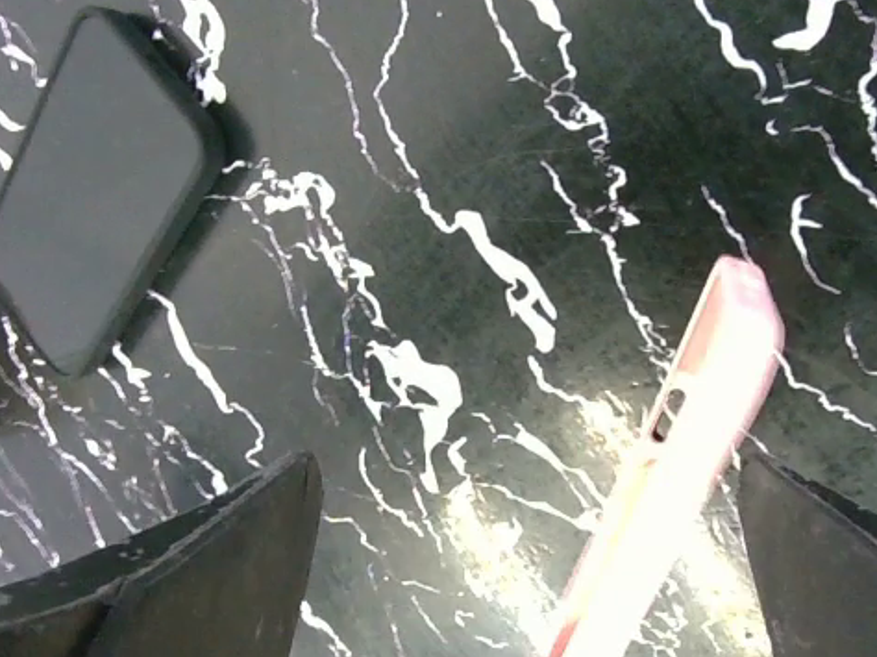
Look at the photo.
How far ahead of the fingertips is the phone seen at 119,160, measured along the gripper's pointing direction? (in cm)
15.7 cm.

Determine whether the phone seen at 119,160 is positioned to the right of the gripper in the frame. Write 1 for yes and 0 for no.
0

